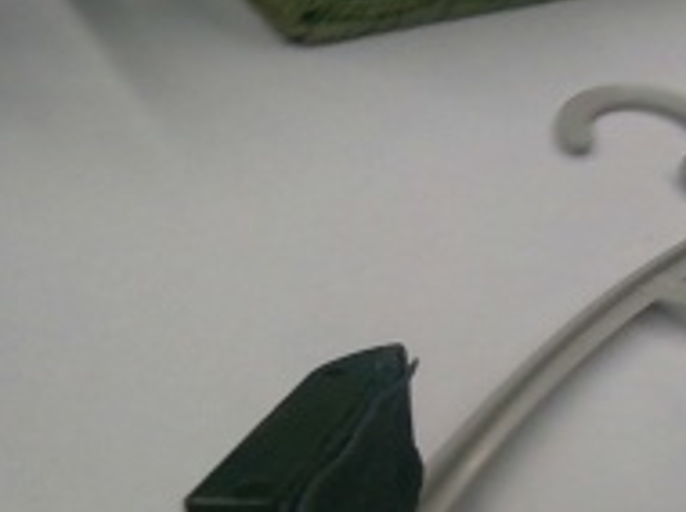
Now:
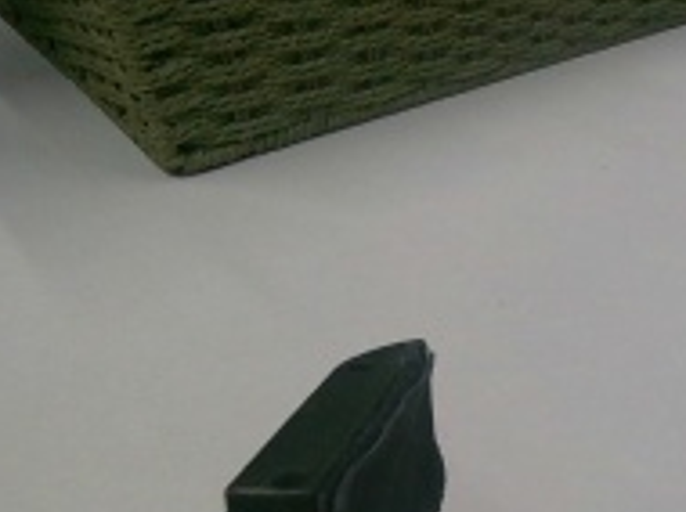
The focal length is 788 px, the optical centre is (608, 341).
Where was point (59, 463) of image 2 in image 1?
[221, 346]
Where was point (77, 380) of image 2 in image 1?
[226, 259]
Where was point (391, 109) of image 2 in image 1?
[514, 4]
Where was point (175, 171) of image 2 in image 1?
[295, 39]
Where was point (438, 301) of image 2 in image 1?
[583, 225]
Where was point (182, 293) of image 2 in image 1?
[320, 179]
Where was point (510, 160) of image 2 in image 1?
[639, 80]
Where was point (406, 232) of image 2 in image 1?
[542, 145]
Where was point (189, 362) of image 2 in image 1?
[338, 255]
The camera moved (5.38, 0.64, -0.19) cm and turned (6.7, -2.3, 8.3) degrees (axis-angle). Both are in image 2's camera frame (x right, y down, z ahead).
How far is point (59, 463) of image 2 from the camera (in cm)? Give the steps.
Match in image 1: (221, 346)
Lens distortion: small
Without the rotation = (221, 346) rotated by (-6.7, 2.3, -8.3) degrees = (267, 491)
Shift in x = 267 − 59 = 208 px
Pixels from centre = 267 − 608 = -341 px
Depth = (focal length × move right − pixels from centre × move ahead) / shift = (788 × 5.38 − (-341) × (-0.19)) / 208 = (4239.44 − 64.79) / 208 = 4174.65 / 208 = 20.1 cm
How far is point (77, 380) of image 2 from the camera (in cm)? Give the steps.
Match in image 1: (226, 259)
Lens distortion: small
Without the rotation = (226, 259) rotated by (-6.7, 2.3, -8.3) degrees = (264, 404)
Shift in x = 264 − 77 = 187 px
Pixels from centre = 264 − 608 = -344 px
Depth = (focal length × move right − pixels from centre × move ahead) / shift = (788 × 5.38 − (-344) × (-0.19)) / 187 = (4239.44 − 65.36) / 187 = 4174.08 / 187 = 22.3 cm
